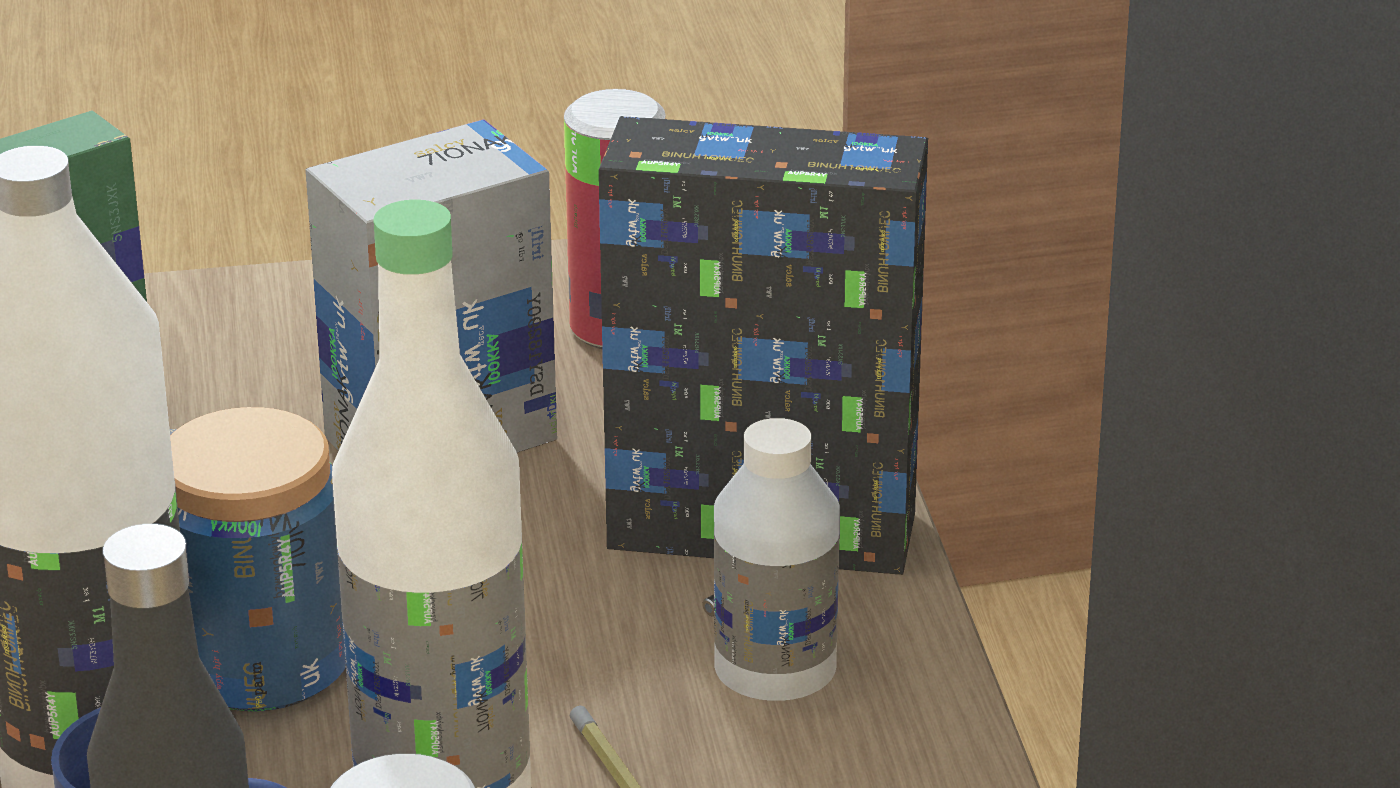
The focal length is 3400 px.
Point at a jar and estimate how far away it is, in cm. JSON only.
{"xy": [260, 554], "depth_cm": 150.1}
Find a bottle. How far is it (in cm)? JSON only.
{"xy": [430, 532], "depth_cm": 135.5}
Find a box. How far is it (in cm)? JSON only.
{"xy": [760, 323], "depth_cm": 158.2}
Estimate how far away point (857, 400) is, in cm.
159.5
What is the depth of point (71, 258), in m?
1.35
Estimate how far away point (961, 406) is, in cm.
311.6
